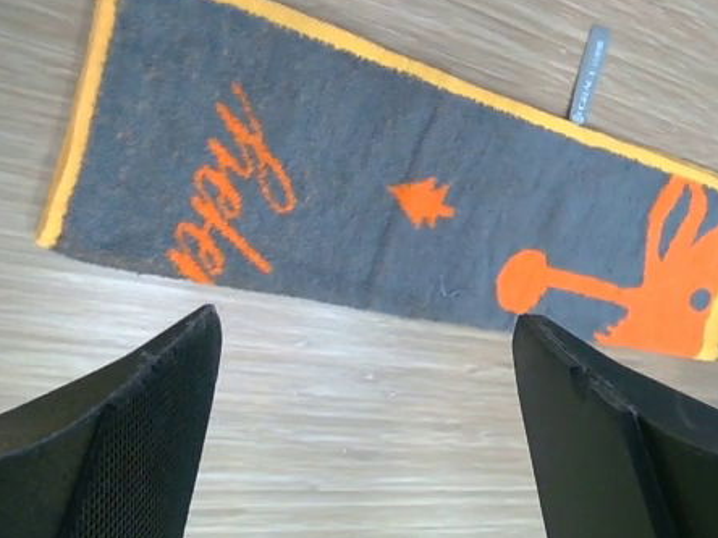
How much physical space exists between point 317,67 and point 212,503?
240 mm

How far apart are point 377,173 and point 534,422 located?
0.203 m

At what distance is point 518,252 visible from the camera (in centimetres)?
36.3

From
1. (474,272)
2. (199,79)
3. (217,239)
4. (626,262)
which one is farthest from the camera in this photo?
(626,262)

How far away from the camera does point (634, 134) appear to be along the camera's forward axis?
0.369 metres

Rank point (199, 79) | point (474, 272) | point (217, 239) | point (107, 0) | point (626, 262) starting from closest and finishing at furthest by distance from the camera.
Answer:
point (107, 0) < point (199, 79) < point (217, 239) < point (474, 272) < point (626, 262)

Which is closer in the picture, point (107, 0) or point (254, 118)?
point (107, 0)

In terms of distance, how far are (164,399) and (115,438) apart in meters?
0.019

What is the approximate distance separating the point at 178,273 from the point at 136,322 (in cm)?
3.1

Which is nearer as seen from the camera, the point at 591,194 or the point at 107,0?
the point at 107,0

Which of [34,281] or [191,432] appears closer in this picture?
[191,432]

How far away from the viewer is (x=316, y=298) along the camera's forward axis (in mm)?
328

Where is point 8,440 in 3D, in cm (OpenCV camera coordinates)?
(-3.9, 1.9, 7.2)

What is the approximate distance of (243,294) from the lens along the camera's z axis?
31.9 cm

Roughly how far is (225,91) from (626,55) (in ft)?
0.737

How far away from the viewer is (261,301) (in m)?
0.324

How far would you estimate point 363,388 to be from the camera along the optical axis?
365 mm

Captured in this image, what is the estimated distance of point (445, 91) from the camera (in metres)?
0.308

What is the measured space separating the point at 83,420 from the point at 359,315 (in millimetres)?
269

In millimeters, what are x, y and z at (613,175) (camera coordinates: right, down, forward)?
(151, -56, 367)

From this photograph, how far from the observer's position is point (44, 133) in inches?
10.32

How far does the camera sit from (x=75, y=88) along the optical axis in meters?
0.260

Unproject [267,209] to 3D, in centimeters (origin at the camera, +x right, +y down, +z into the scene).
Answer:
(-4.3, -2.9, 30.3)
